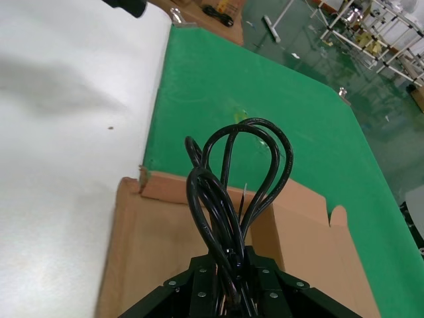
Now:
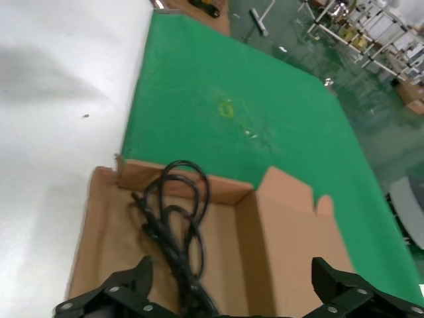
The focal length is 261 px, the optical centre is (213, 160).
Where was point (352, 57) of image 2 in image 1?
[366, 63]
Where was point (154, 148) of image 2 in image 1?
[174, 158]
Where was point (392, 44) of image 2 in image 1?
[408, 49]
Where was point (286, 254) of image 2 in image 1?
[300, 264]
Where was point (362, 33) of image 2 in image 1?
[377, 38]
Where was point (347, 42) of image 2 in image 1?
[361, 48]
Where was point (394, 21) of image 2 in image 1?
[410, 26]
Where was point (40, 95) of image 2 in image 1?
[68, 108]
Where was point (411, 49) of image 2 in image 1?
out of view
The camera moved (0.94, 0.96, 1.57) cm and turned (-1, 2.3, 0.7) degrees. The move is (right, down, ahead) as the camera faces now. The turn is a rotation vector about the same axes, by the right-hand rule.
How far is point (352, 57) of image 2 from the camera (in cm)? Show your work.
Same point in image 1: (366, 63)
Lens distortion: small
Without the rotation = (366, 63) rotated by (1, -2.3, -0.7) degrees = (352, 58)
Disparity in y = 58 - 57 = 1 px, too small to triangulate
Estimated depth ~ 410.7 cm
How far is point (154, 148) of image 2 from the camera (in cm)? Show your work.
Same point in image 1: (174, 158)
Lens distortion: small
Without the rotation = (174, 158) rotated by (1, -2.3, -0.7) degrees = (163, 154)
Disparity in x = 163 - 154 = 9 px, too small to triangulate
Estimated depth ~ 38.2 cm
